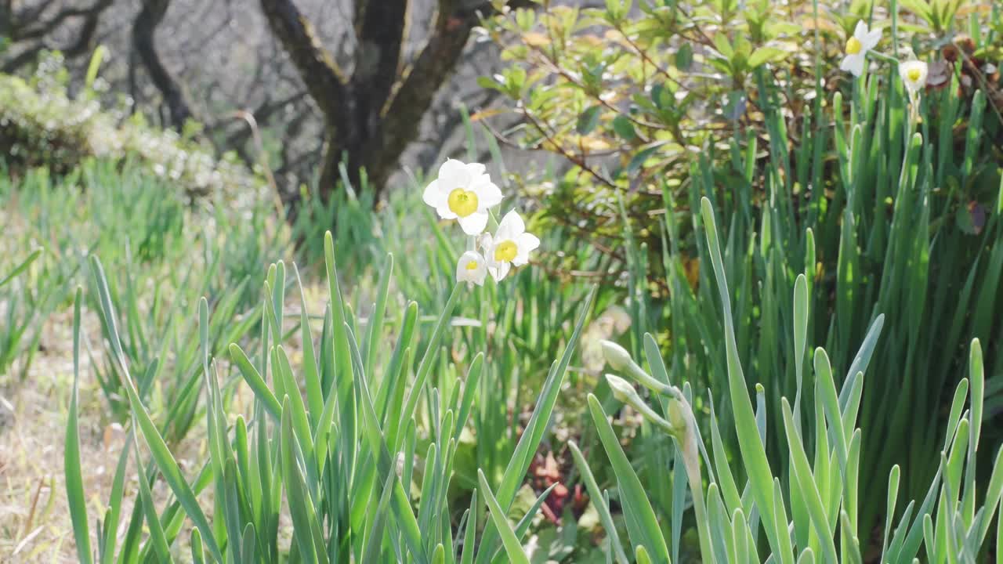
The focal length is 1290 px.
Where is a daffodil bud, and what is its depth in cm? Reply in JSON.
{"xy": [638, 403], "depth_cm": 51.1}
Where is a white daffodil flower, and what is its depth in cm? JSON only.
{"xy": [462, 195], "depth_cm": 64.6}
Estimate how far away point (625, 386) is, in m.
0.513
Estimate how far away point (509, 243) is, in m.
0.651
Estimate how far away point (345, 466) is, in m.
0.634
